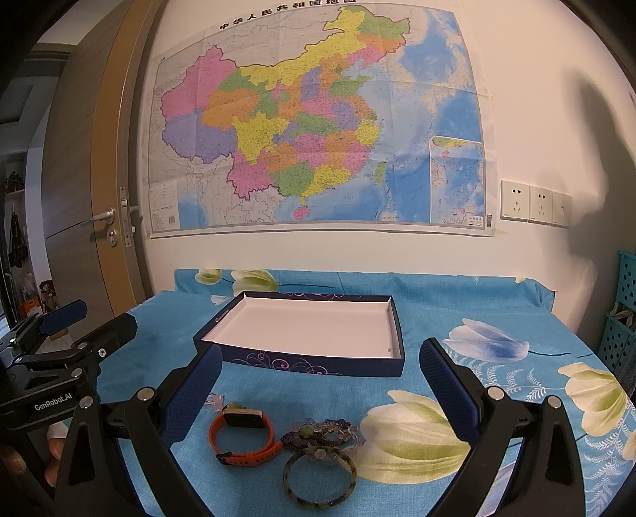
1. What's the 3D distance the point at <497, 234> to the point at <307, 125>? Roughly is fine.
48 centimetres
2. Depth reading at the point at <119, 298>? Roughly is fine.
55 centimetres
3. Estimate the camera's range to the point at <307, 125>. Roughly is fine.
45 centimetres
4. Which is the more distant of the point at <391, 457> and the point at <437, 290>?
the point at <437, 290>
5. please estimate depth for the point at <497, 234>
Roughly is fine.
44 centimetres
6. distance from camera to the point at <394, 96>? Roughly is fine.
39 centimetres
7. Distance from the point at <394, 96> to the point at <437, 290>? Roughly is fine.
43 centimetres
